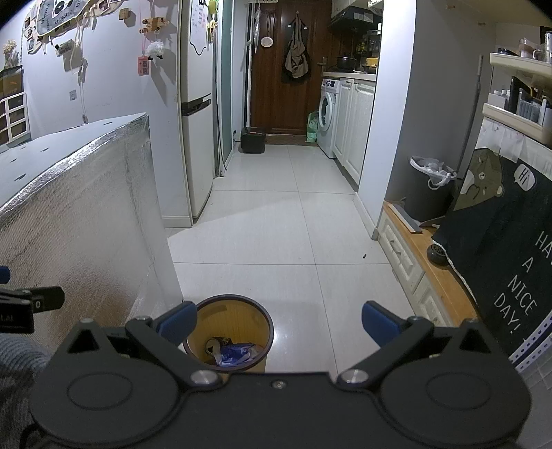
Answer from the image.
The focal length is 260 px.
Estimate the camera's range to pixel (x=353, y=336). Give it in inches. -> 36.2
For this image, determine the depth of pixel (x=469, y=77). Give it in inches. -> 31.6
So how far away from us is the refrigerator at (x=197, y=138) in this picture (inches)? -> 51.7
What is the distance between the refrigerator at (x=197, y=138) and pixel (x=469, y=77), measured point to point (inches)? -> 58.8
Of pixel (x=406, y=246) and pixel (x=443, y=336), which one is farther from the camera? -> pixel (x=406, y=246)
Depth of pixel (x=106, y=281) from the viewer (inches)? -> 17.0
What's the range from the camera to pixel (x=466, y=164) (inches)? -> 39.3
